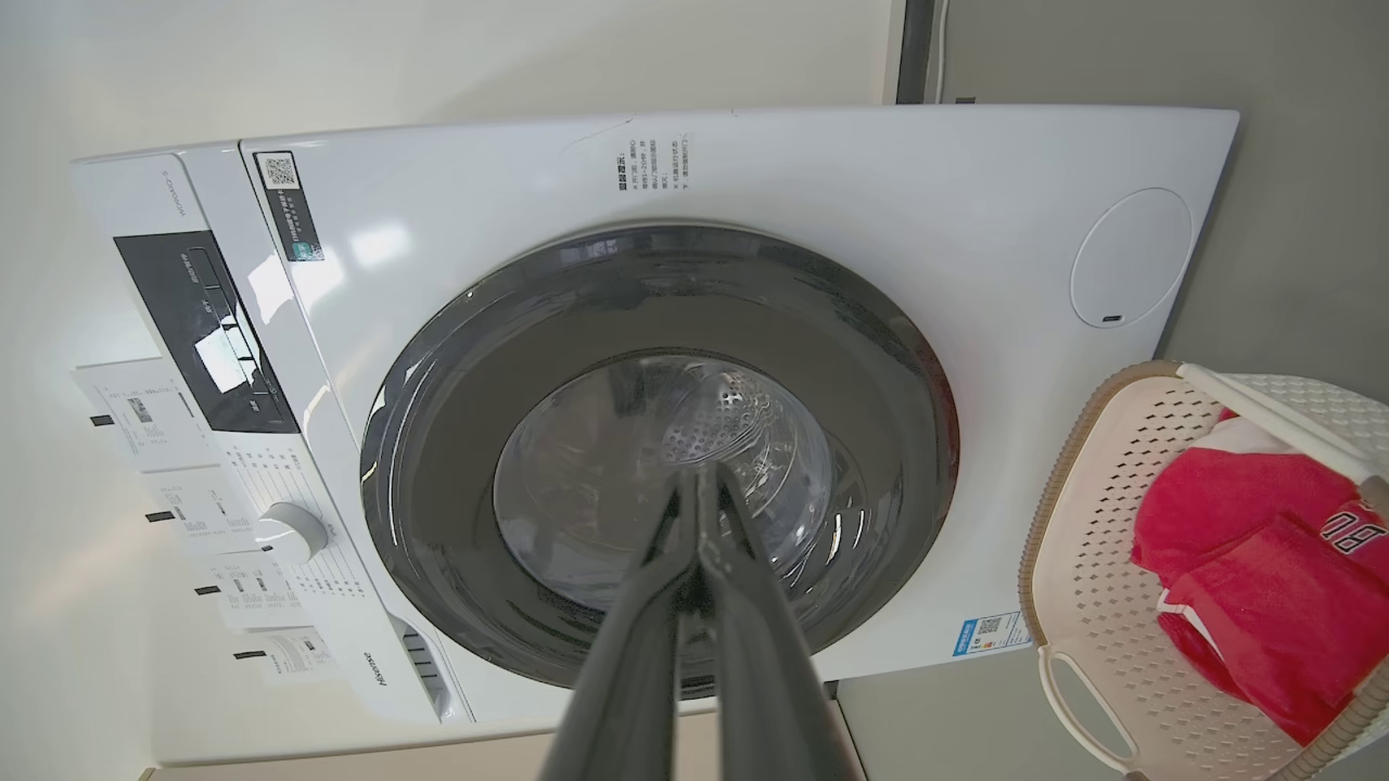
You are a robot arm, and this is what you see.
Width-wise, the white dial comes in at 5.5cm.
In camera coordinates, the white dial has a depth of 45.8cm.
